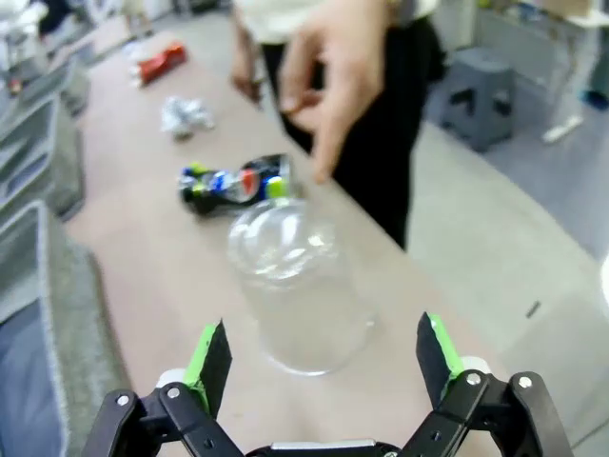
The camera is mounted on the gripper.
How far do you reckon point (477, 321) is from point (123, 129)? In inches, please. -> approximately 47.6 in
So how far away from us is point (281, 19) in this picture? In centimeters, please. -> approximately 43.3 cm
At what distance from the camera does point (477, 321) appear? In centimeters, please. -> approximately 112.4 cm
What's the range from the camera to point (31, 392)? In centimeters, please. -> approximately 24.6 cm
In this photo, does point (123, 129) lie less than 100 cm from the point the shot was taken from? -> yes
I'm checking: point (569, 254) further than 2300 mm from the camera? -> no
